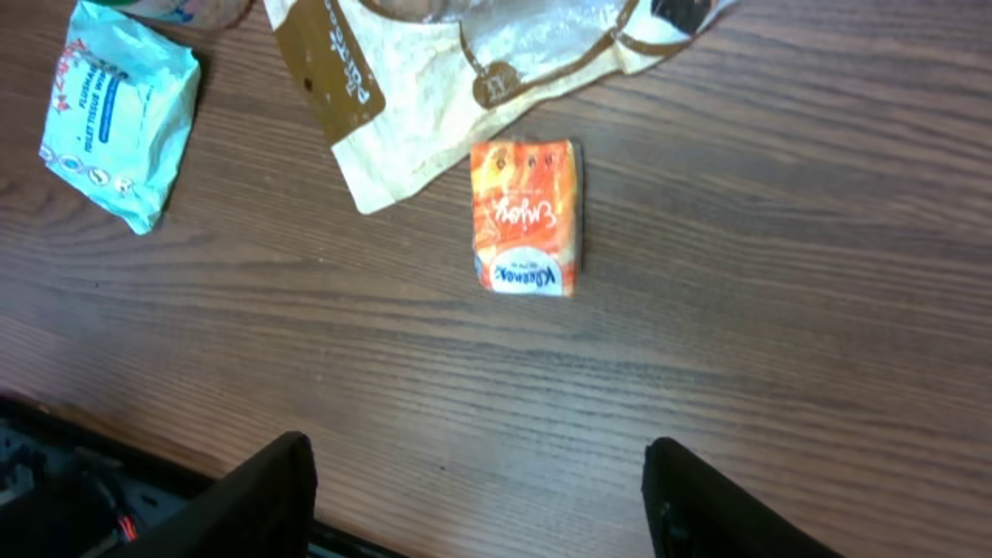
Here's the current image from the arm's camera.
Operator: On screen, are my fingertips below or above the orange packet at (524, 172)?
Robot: The fingertips appear below the orange packet at (524, 172) in the image.
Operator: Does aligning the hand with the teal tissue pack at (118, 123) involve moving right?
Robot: no
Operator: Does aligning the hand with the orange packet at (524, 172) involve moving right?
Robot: yes
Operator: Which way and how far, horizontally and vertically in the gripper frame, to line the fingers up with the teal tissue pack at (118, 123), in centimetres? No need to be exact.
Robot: Go 22cm to the left and 3cm up.
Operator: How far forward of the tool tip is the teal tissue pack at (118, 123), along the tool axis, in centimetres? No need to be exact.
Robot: 23cm along the approach axis.
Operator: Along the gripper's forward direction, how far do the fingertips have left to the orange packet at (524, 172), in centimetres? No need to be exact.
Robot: Something like 17cm.
